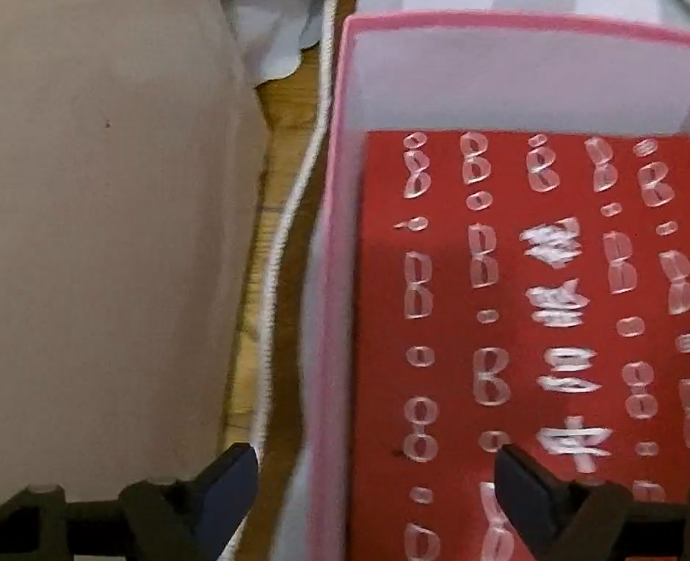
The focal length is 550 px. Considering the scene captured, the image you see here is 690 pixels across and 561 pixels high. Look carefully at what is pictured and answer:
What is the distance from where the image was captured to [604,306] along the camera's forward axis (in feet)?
0.781

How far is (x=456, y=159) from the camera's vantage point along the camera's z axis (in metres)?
0.282

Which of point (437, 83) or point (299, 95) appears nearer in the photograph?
point (437, 83)

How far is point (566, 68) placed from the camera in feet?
0.822

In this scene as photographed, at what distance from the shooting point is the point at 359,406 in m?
0.225

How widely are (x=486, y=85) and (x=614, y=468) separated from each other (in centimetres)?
19.5

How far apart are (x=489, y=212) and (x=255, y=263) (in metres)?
0.141

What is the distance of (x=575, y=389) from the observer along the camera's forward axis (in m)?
0.221

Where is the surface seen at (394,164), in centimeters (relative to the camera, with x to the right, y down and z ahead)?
(2.5, -6.1, 28.5)

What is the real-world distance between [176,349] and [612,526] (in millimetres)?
206

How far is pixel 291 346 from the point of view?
0.296 m

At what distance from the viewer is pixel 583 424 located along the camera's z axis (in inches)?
8.43

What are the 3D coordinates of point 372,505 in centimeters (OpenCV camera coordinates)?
(1.0, 8.9, 20.6)

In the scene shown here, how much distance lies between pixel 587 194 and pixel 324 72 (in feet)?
0.693

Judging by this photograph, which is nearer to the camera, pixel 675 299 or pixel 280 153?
pixel 675 299

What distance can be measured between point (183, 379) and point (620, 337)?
203 millimetres

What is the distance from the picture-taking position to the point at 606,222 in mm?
257

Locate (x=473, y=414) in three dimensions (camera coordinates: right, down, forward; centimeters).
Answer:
(5.3, 5.5, 22.0)

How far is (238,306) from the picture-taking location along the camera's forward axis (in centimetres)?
31.3

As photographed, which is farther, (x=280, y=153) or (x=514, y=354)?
(x=280, y=153)

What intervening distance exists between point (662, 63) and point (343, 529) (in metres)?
0.268
